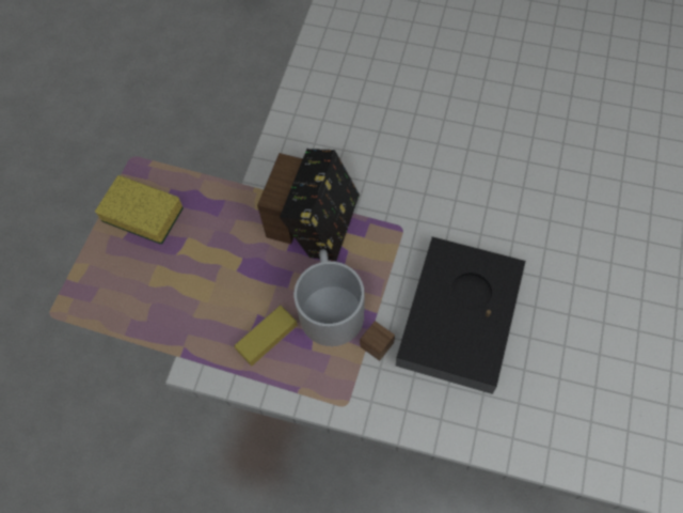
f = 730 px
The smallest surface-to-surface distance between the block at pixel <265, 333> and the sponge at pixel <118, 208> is 199 mm.
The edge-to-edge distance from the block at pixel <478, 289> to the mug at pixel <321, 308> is 58 mm.
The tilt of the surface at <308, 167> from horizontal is 18°.
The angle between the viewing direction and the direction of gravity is 26°.
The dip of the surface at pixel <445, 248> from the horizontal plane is 0°.
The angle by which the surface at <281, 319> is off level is 0°.
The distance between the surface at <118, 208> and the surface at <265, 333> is 290 mm.
